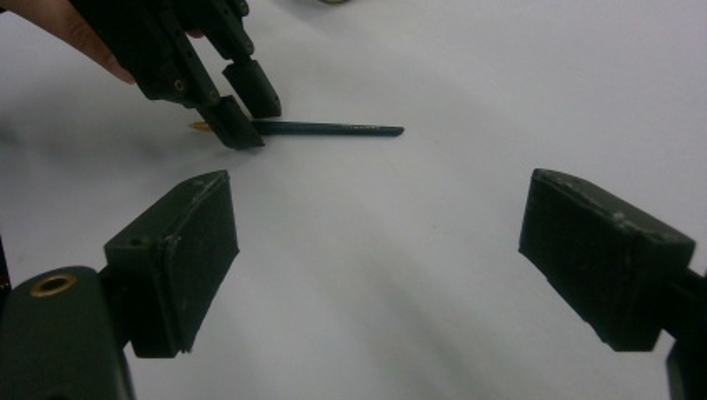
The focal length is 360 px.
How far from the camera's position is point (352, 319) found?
0.160m

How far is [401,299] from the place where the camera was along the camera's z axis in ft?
0.533

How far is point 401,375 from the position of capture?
14.3 cm

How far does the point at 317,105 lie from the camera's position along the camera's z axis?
9.95 inches

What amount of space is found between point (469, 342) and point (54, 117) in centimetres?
34.0

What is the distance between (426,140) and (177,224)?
17.2 centimetres

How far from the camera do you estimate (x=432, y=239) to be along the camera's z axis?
0.178m

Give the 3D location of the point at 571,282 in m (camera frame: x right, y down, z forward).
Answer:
(0.051, 0.019, 0.084)

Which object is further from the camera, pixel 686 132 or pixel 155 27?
pixel 686 132

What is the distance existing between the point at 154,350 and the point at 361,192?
0.467 ft

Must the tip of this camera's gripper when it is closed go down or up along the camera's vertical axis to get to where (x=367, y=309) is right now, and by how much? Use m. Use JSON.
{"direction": "down", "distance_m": 0.042}

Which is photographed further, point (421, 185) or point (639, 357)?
point (421, 185)

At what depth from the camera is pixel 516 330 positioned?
147 mm

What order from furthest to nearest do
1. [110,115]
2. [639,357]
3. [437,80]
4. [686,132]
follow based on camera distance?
1. [110,115]
2. [437,80]
3. [686,132]
4. [639,357]

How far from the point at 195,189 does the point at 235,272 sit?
106 mm

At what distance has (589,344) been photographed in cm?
14.0

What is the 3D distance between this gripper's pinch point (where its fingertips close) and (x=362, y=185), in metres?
0.093

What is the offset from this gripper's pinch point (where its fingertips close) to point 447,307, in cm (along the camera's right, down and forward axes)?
(3.2, 4.0, 4.5)

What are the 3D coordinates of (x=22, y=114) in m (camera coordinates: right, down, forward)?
(-0.269, -0.070, 0.293)

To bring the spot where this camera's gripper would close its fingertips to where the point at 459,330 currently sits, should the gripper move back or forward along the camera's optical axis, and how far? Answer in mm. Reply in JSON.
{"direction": "forward", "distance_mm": 38}

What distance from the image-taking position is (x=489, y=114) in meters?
0.227

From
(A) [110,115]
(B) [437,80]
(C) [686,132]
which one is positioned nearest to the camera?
(C) [686,132]

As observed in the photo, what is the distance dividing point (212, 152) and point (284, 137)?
48mm

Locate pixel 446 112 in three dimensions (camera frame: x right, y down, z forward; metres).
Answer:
(0.060, -0.056, 0.232)

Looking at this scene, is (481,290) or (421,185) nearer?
(481,290)

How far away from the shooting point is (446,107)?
0.235 m

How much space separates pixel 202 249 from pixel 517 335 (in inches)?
5.02
